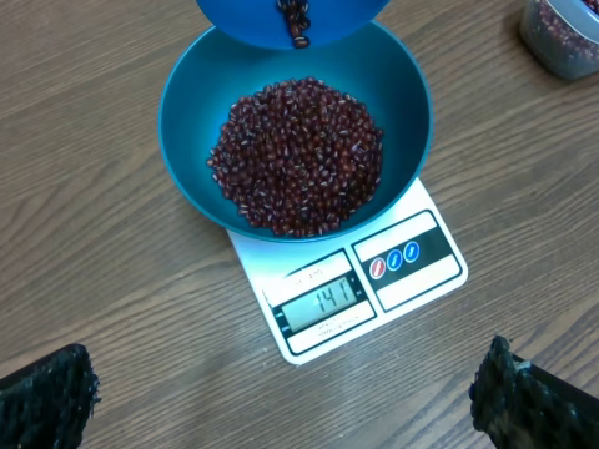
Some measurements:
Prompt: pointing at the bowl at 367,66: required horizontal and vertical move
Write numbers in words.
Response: Five centimetres to the right, five centimetres up

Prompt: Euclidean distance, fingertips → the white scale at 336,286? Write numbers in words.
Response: Twenty-one centimetres

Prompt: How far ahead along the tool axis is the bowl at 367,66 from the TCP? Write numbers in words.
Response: Twenty-four centimetres

